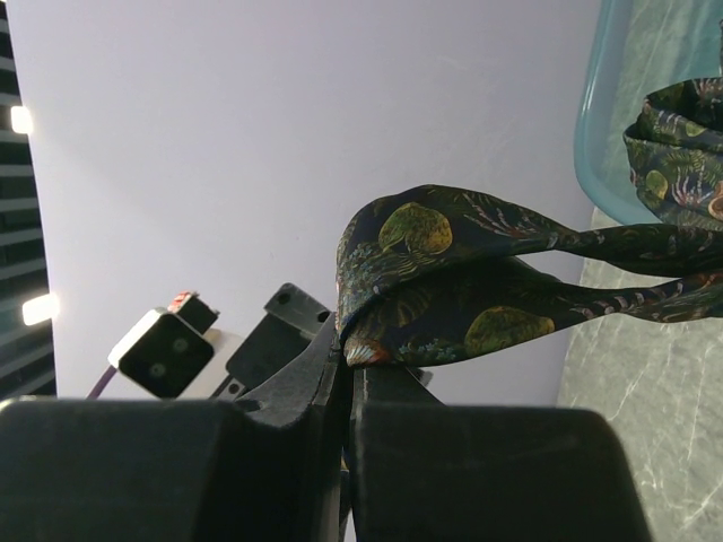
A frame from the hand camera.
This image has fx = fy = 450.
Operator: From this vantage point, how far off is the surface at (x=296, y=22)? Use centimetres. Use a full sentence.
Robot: Relative to the camera, the surface at (x=296, y=22) sits at a depth of 62 centimeters.
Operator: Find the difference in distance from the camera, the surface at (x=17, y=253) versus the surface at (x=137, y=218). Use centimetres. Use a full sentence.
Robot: Along the depth axis, the surface at (x=17, y=253) lies beyond the surface at (x=137, y=218) by 126 centimeters.
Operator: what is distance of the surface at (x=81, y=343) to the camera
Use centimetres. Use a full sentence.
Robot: The camera is separated from the surface at (x=81, y=343) by 78 centimeters.
